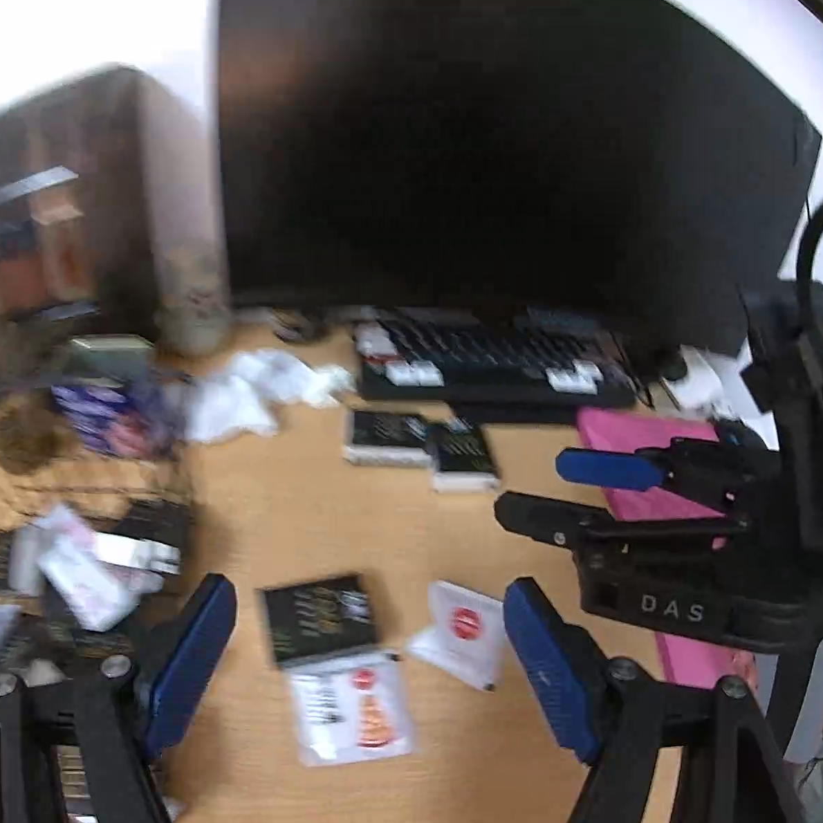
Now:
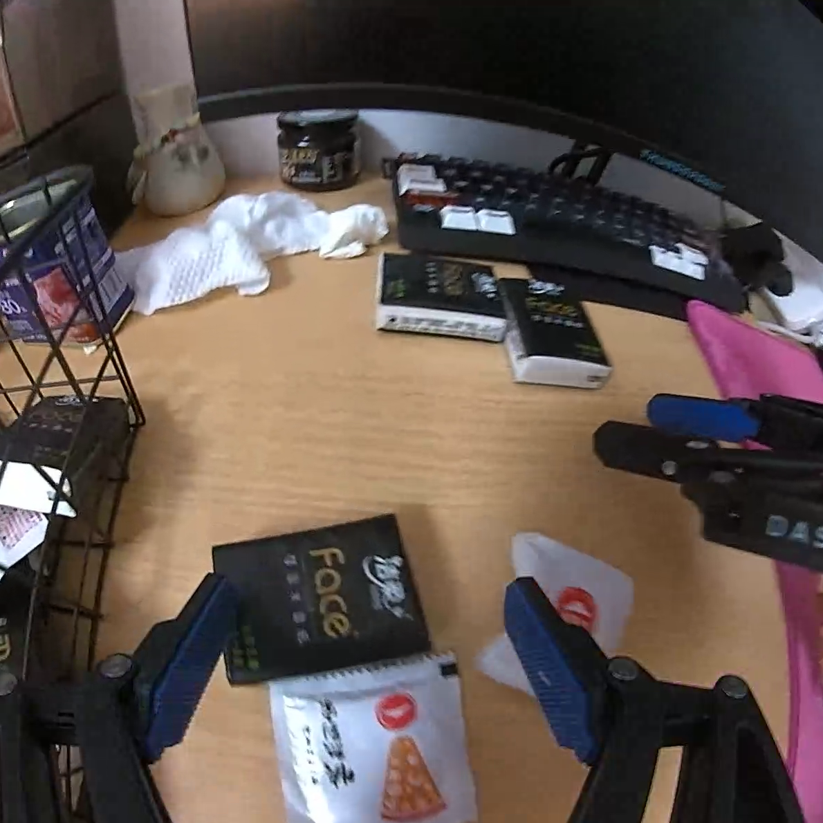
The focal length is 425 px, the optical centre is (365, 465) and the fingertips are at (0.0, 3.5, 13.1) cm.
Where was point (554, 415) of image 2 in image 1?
[459, 512]
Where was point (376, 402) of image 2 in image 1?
[346, 509]
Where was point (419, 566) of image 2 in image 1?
[374, 602]
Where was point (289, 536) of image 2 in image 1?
[300, 583]
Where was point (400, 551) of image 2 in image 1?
[363, 592]
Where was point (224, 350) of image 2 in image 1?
[247, 474]
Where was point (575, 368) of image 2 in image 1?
[475, 480]
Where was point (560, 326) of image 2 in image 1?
[467, 455]
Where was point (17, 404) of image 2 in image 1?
[95, 498]
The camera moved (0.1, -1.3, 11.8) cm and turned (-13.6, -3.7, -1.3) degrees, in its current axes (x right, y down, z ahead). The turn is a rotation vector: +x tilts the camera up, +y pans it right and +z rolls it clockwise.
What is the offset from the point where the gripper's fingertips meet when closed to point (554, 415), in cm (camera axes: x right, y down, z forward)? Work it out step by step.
Same point in image 1: (459, 512)
Lens distortion: too large to triangulate
Depth by eye ≈ 18.3 cm
Right of the camera ≈ 8.8 cm
Down from the camera ≈ -2.3 cm
From the fingertips = (right, down, depth) - fingertips = (8.8, -2.3, 18.3) - (0.0, 3.5, 13.1) = (8.8, -5.8, 5.2) cm
Between the fingers? no
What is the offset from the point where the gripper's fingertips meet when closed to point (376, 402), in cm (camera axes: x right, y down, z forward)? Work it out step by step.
Same point in image 1: (346, 509)
Lens distortion: small
Corrected for the turn = (346, 509) rotated by (13.6, 3.7, 1.3) degrees = (374, 407)
Parallax in y = 407 - 402 = 5 px, too small to triangulate
Depth by eye ≈ 18.3 cm
Right of the camera = (x - centre x) · depth / focal length = (376 - 365) · 18.3 / 425 = 0.5 cm
Down from the camera = (y - centre y) · depth / focal length = (402 - 465) · 18.3 / 425 = -2.7 cm
From the fingertips = (right, down, depth) - fingertips = (0.5, -2.7, 18.3) - (0.0, 3.5, 13.1) = (0.5, -6.2, 5.2) cm
Between the fingers? no
